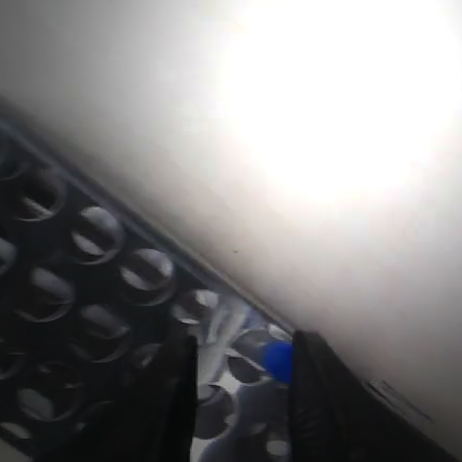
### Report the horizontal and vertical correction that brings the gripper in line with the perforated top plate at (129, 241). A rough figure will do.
43 mm left; 2 mm up.

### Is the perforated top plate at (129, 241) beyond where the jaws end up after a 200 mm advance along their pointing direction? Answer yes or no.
No.

